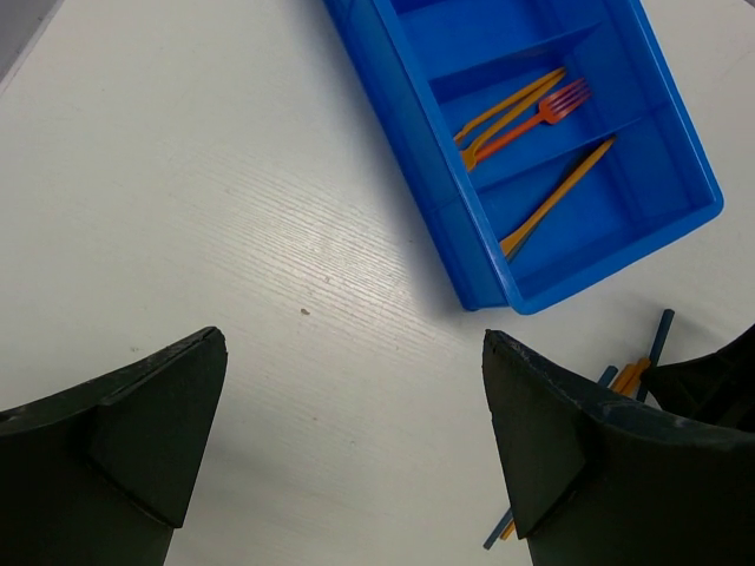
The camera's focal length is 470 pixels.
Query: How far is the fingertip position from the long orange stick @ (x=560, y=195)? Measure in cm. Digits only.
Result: 30.3
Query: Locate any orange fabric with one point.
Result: not in view
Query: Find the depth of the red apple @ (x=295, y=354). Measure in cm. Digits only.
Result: not found
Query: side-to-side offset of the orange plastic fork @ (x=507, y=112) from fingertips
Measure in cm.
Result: right: 12.3
